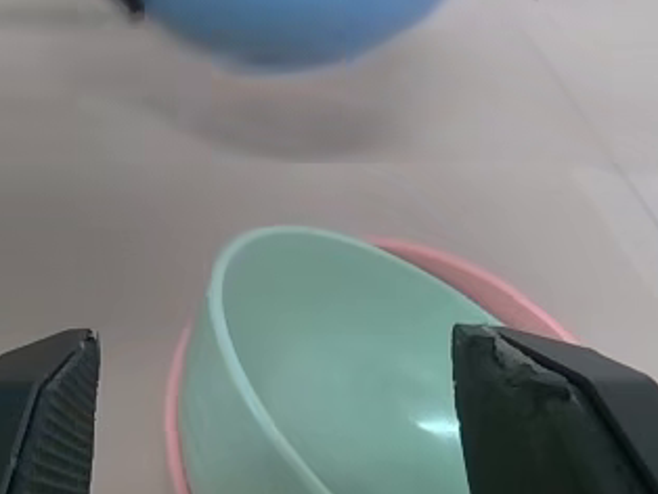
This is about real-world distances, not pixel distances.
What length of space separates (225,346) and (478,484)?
7.9cm

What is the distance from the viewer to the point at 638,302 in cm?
37.1

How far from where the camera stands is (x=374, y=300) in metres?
0.23

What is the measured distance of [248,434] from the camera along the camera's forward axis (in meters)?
0.15

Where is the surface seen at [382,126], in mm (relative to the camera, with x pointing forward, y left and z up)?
(378, -23, 54)

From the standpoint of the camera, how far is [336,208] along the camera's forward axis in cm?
33.3

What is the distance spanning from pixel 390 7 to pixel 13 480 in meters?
0.24

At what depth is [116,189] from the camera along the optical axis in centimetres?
29.8

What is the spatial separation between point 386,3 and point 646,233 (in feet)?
0.63

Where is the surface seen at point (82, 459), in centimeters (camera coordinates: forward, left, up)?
(8.6, 2.6, -2.3)

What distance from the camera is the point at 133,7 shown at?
293 millimetres

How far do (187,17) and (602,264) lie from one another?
0.21 meters

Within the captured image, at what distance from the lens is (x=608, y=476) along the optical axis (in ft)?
0.23

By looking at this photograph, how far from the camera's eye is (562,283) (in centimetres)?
36.0

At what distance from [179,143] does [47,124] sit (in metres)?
0.05

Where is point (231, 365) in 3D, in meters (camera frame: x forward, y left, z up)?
(0.160, 0.019, -0.023)

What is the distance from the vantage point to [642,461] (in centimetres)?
6.8
